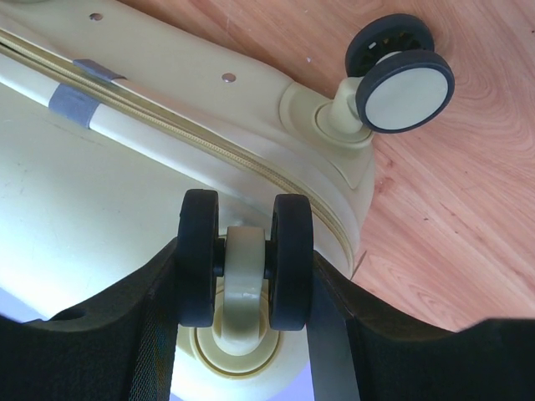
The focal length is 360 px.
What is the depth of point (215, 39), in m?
0.308
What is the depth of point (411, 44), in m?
0.222
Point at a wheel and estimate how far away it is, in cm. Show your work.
Position in the image: (290, 263)
Edges: (290, 195), (290, 330)
Apparent span = 330 - 195 = 135 px
Real span ≈ 4.9 cm
Depth = focal length × real span / apparent span = 360 × 4.9 / 135 = 13.1 cm
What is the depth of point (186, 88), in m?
0.248
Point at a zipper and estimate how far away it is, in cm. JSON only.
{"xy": [7, 43], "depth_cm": 24.3}
